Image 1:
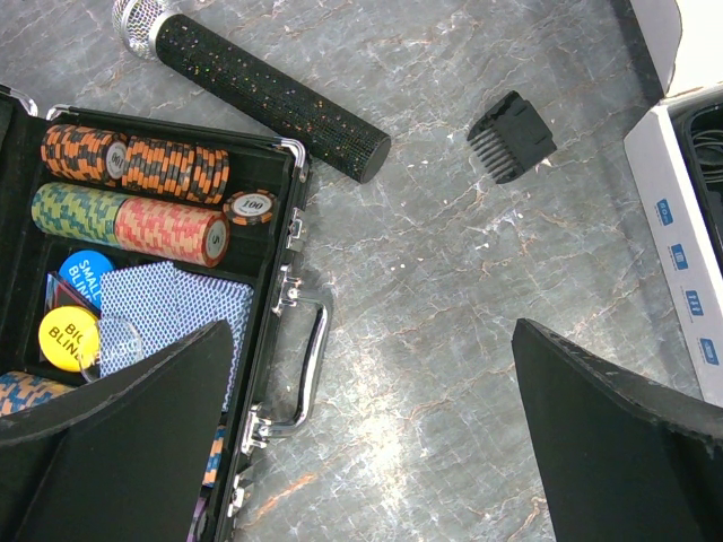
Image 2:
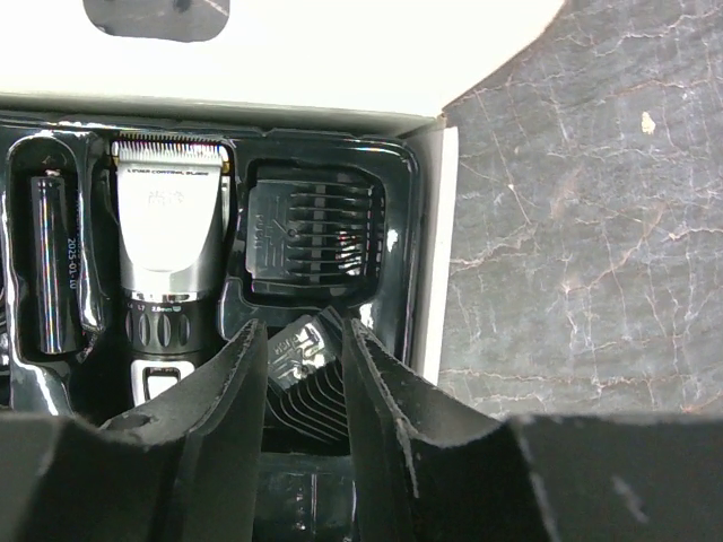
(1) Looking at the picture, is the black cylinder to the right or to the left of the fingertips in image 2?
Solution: left
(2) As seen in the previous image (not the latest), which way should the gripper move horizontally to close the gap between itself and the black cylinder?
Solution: left
